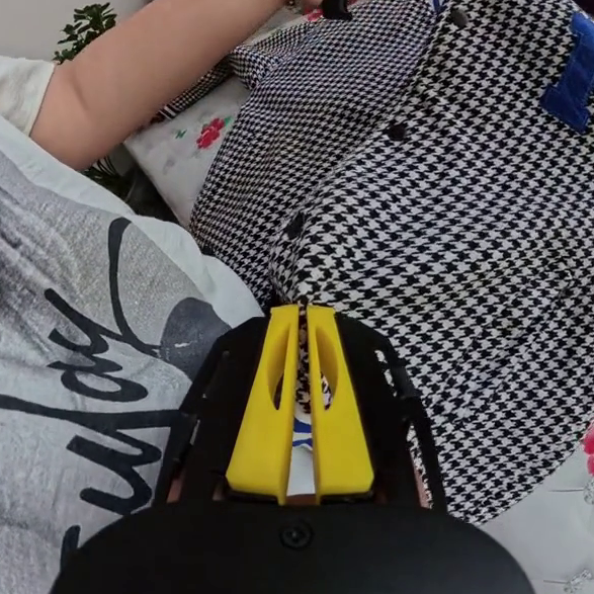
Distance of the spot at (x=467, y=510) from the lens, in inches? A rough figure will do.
8

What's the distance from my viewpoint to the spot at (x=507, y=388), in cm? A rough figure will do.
21

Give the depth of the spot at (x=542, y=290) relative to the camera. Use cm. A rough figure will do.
19

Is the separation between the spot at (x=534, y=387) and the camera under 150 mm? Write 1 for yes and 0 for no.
0

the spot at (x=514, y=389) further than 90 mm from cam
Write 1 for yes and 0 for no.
1

